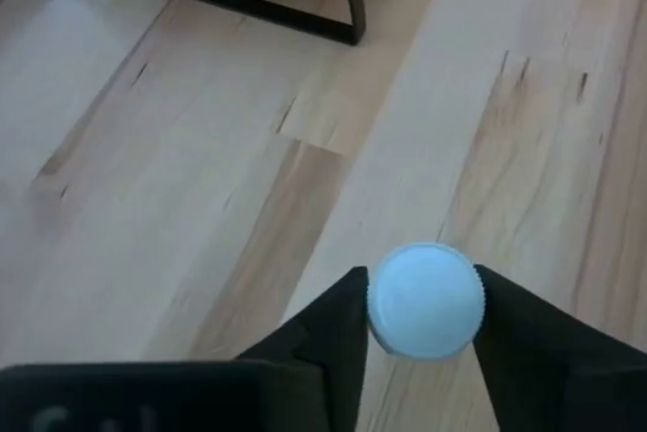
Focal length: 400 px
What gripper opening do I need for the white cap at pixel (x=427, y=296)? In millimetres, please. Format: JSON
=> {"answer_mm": 26}
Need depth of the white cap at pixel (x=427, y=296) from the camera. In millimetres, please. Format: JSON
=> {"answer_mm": 89}
